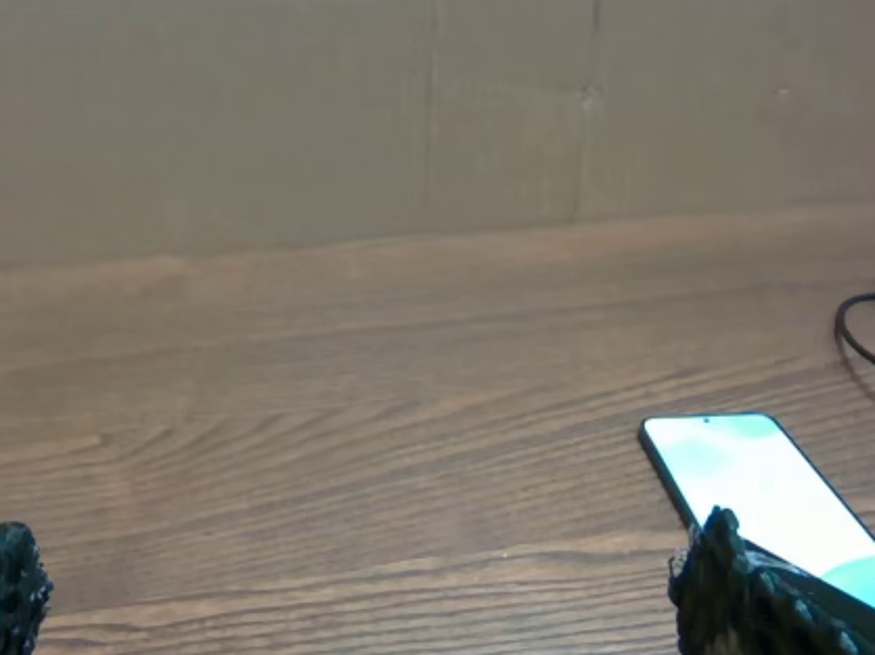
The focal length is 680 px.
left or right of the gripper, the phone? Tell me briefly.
Easy: right.
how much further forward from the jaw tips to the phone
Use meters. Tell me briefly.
0.207 m forward.
